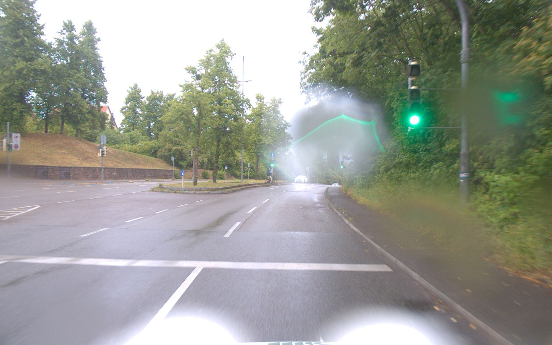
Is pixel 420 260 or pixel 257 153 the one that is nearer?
pixel 420 260

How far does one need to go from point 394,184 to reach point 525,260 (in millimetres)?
12520

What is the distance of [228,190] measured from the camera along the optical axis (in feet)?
103

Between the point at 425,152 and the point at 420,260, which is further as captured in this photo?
the point at 425,152

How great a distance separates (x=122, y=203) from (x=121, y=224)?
757 cm

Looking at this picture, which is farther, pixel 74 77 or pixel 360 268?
pixel 74 77

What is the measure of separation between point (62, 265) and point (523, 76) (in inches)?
316

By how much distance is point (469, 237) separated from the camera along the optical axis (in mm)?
8467

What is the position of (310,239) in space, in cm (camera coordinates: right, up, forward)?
(68, -152, 1055)

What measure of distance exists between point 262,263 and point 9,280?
366cm

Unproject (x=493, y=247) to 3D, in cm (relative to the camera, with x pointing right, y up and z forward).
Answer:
(355, -123, 773)

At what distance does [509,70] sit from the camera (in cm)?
855

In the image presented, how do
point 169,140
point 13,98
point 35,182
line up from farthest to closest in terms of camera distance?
1. point 169,140
2. point 13,98
3. point 35,182

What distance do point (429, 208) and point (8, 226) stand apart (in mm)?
10994

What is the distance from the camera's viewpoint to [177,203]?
20.4 m

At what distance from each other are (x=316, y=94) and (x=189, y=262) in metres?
23.0

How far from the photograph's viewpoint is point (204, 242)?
32.7ft

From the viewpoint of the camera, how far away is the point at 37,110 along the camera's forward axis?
5678 cm

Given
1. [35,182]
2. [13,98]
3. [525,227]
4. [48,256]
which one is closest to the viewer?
[525,227]

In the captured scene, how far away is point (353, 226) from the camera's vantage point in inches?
499

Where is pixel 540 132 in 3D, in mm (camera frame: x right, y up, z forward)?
(4099, 564, 7328)

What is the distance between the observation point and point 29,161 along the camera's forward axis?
42.8m

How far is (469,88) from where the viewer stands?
39.1 ft
